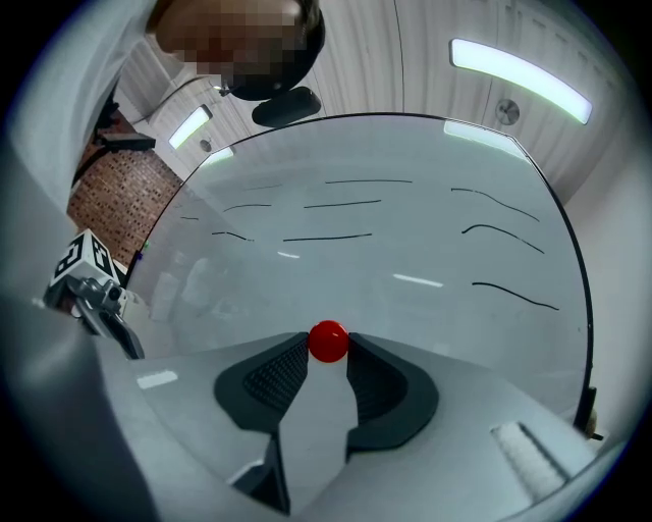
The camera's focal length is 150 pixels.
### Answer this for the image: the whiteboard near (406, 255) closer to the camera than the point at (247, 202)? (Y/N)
Y

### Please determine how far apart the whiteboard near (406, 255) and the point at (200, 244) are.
36.4 cm

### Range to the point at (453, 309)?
12.1 cm

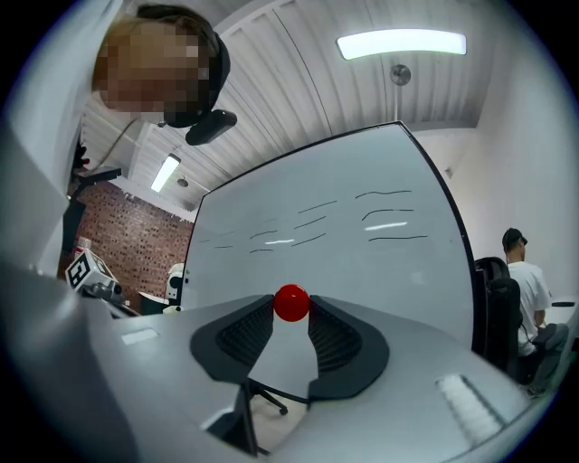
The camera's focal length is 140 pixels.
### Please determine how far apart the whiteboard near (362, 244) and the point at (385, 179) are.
21.3 cm

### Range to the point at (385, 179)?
34.3 cm

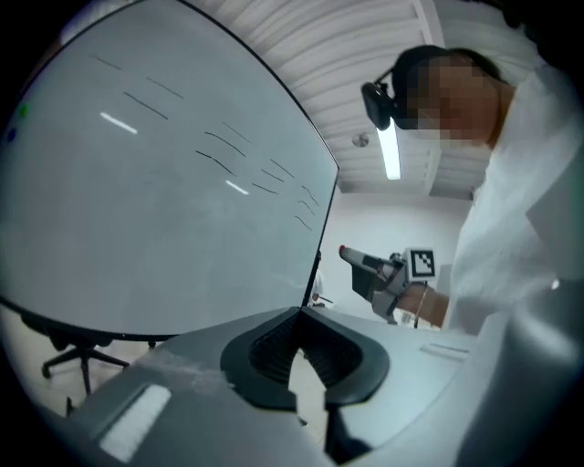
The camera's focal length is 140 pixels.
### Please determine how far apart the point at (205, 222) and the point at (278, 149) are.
33.6 cm

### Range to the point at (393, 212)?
212.6 cm

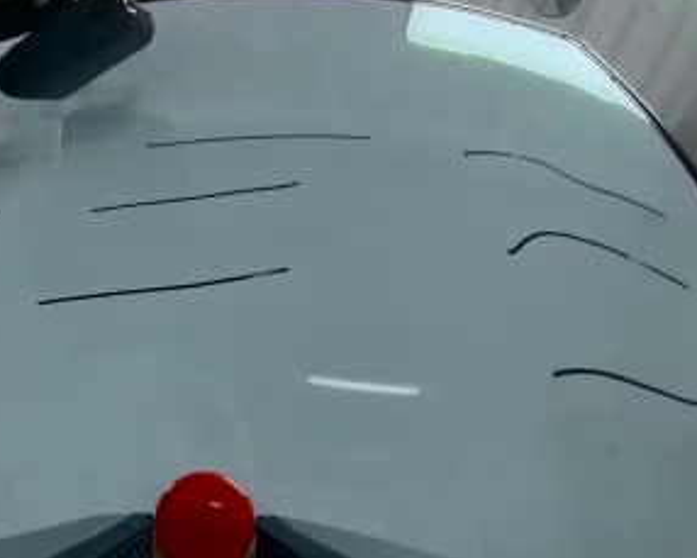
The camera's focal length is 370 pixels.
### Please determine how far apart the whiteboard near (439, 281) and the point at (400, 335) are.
4.6 cm

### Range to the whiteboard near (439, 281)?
22.0 cm

